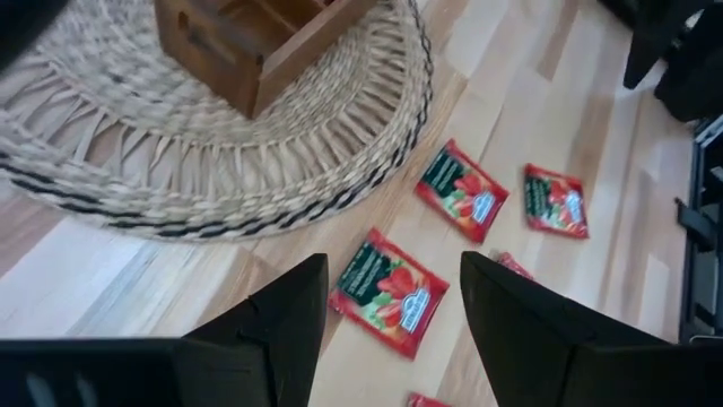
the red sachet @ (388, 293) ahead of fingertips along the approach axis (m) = 0.129
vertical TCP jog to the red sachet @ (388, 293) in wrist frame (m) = down: 0.092
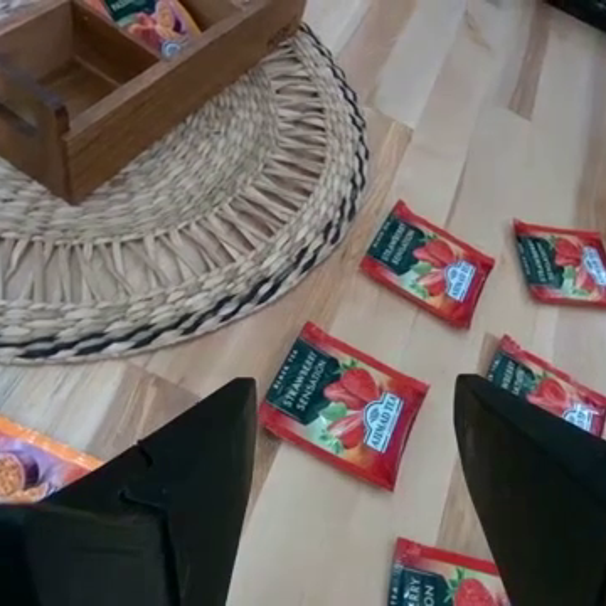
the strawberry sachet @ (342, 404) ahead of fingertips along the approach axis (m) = 0.150
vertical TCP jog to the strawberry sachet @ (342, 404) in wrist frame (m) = down: 0.087
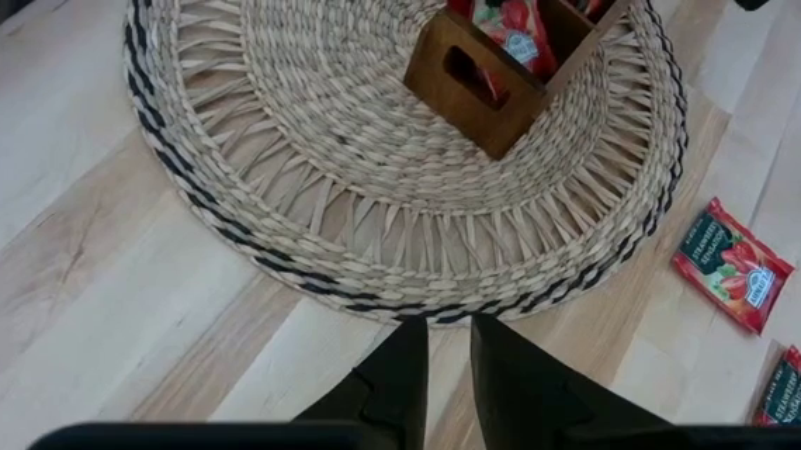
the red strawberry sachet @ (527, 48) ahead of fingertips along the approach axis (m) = 0.185
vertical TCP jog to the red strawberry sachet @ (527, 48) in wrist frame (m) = up: 0.079
